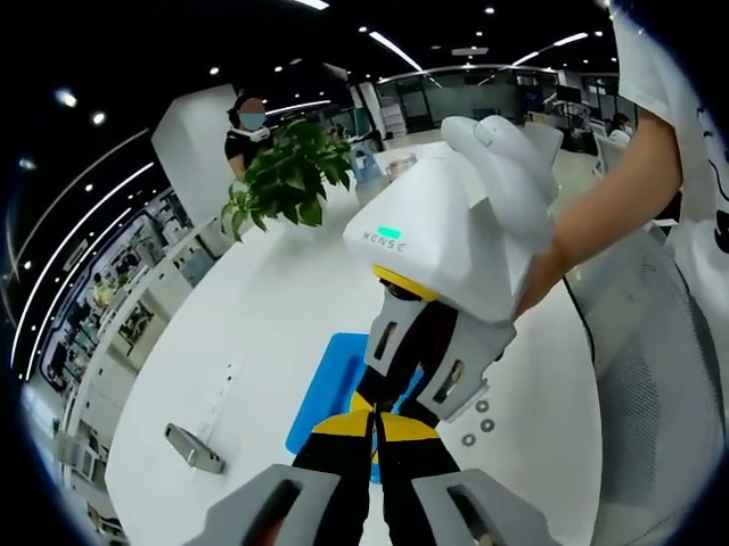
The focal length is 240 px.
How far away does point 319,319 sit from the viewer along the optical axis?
42.6 centimetres

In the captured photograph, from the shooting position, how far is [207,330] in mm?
522

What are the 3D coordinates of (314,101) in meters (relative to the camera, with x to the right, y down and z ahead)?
(-1.377, -4.226, 3.861)

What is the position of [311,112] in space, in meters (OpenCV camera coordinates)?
(-1.460, -4.026, 4.009)

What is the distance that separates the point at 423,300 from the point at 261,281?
1.898 ft

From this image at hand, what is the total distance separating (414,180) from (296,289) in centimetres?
48.1

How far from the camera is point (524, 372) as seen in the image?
0.248 meters

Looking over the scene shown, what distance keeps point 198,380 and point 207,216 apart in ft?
9.464

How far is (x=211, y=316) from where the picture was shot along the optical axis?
562 mm

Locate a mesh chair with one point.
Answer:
(661, 377)

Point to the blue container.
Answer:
(325, 393)

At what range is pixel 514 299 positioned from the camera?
8.3cm

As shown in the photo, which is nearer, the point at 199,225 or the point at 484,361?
the point at 484,361

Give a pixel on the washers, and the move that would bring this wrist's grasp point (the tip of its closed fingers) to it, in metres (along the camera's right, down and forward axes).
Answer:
(488,425), offset (0.119, 0.088, 0.104)

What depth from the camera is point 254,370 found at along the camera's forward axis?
0.379 meters

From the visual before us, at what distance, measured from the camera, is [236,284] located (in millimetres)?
644

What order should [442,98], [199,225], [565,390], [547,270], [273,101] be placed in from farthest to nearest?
[442,98], [273,101], [199,225], [565,390], [547,270]

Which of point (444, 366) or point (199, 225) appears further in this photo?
point (199, 225)

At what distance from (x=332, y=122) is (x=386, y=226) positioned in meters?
5.714

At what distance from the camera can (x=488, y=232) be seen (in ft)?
0.234
